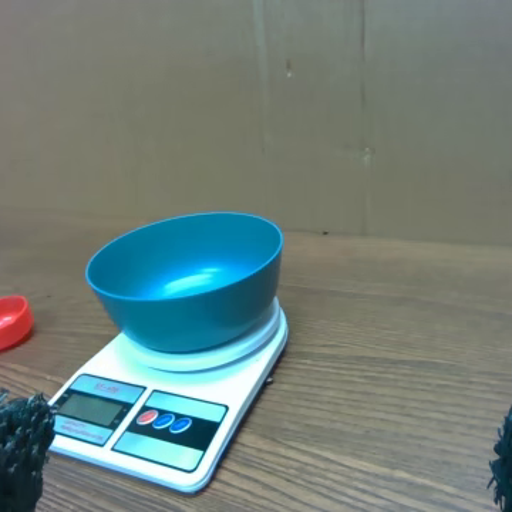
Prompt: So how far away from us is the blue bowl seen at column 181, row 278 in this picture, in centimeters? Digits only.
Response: 47.0

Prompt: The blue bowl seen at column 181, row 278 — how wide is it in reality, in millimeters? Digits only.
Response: 137

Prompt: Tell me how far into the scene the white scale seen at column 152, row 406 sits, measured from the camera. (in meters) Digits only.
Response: 0.347

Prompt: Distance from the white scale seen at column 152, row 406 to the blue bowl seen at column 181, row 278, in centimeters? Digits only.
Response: 15.2

